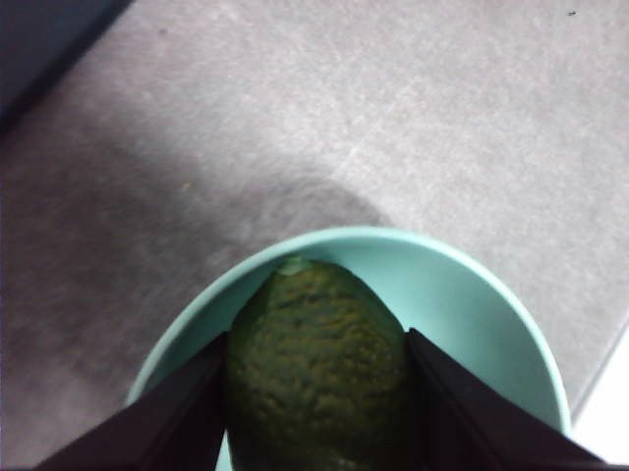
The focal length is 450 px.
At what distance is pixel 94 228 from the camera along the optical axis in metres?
0.16

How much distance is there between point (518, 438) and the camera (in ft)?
0.24

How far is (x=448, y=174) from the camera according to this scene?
18.9cm

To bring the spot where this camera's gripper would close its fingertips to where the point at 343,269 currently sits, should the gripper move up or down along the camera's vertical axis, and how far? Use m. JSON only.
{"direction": "up", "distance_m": 0.021}

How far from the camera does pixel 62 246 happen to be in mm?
154

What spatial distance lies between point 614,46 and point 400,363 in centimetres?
20.9

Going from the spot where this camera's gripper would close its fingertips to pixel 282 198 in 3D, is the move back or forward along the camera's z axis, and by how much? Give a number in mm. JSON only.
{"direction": "forward", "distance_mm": 49}

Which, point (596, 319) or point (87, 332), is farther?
point (596, 319)

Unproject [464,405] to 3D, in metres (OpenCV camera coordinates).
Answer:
(0.026, 0.031, 0.082)

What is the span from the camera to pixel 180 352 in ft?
0.39

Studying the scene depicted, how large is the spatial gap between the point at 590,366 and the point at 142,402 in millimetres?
191

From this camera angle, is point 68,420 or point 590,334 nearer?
point 68,420

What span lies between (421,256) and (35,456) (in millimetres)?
144

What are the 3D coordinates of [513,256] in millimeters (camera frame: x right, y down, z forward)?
(83, 9, 193)

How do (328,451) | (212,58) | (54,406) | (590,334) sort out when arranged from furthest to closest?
(590,334) > (212,58) > (54,406) > (328,451)

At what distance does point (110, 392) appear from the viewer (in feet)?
0.51

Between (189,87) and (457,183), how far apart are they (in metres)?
0.11

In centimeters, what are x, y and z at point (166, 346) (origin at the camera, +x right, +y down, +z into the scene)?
(-4.0, 2.8, 11.5)

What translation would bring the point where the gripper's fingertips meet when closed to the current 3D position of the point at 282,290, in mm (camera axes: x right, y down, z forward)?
(-10, -17, -23)

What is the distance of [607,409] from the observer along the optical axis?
0.658ft

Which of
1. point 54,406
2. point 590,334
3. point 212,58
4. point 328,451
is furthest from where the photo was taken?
point 590,334

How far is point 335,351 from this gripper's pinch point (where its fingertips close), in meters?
0.04

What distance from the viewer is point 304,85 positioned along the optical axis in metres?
0.18

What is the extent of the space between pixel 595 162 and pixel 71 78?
0.724 ft

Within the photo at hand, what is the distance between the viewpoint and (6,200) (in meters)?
0.15

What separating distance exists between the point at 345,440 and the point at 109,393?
10.7cm

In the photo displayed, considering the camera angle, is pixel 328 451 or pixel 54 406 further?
pixel 54 406
